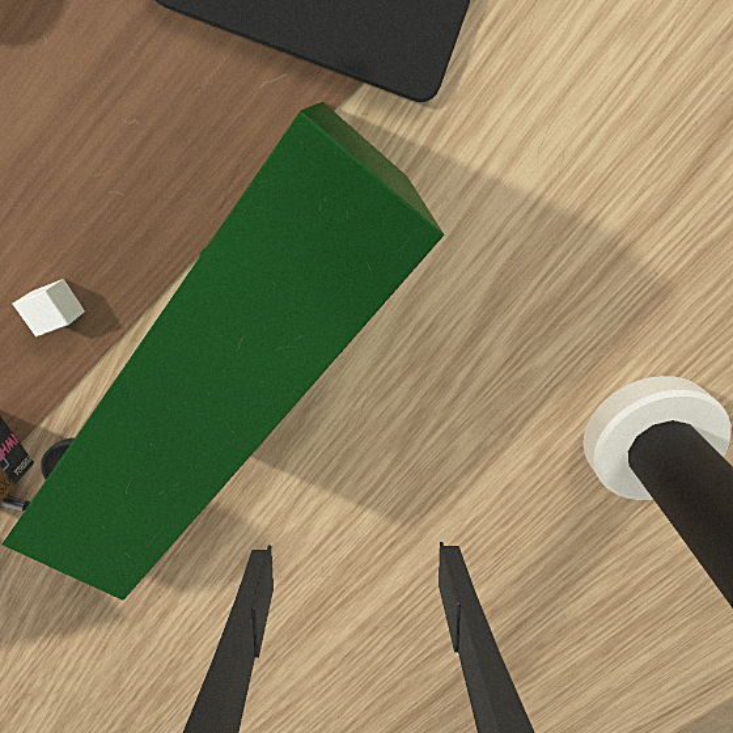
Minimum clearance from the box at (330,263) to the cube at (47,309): 42 mm
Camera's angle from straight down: 27 degrees
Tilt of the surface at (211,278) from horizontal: 0 degrees
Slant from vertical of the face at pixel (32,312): 90 degrees
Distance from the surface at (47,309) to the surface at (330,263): 206 mm
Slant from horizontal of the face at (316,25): 0 degrees
